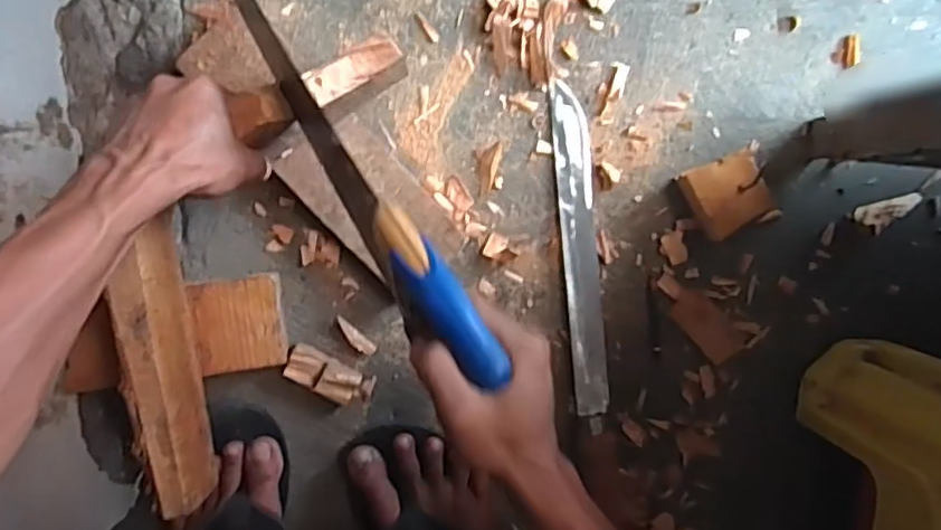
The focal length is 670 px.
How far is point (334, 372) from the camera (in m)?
0.593
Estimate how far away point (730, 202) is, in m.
0.581
